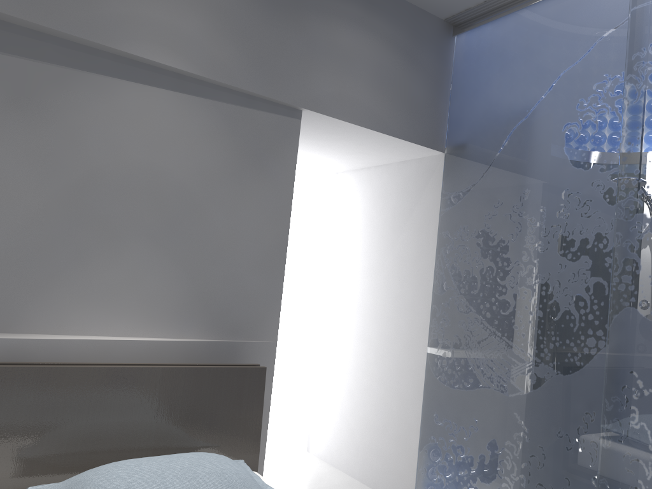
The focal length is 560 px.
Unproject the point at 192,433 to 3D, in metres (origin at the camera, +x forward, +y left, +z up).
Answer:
(2.15, 0.51, -0.72)

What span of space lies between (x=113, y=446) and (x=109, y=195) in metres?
0.93

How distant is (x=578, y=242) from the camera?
2448 millimetres

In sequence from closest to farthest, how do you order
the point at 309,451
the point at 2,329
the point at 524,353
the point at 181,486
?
1. the point at 181,486
2. the point at 2,329
3. the point at 524,353
4. the point at 309,451

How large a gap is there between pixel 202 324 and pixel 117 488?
90 centimetres

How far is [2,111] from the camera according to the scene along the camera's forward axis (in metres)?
2.00

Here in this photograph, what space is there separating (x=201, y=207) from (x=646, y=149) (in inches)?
71.7

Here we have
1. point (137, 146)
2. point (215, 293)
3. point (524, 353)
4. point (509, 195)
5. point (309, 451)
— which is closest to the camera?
point (137, 146)

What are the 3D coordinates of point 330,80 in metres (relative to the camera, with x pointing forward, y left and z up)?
(2.75, -0.02, 0.80)

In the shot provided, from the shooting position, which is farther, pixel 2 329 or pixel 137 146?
pixel 137 146

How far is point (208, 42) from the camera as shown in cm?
238

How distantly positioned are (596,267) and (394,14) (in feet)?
5.40

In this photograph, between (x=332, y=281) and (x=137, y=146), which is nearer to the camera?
(x=137, y=146)

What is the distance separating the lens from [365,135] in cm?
302

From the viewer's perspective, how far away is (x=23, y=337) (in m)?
1.94

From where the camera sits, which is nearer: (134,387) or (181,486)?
(181,486)

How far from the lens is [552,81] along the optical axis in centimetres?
266

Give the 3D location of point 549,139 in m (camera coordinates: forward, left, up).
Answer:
(2.63, -1.04, 0.49)

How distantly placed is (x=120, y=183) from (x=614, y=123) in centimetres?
205

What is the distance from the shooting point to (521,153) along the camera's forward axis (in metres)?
2.75

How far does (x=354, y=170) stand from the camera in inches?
155

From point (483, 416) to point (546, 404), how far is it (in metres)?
0.36

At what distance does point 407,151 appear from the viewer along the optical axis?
3280 mm
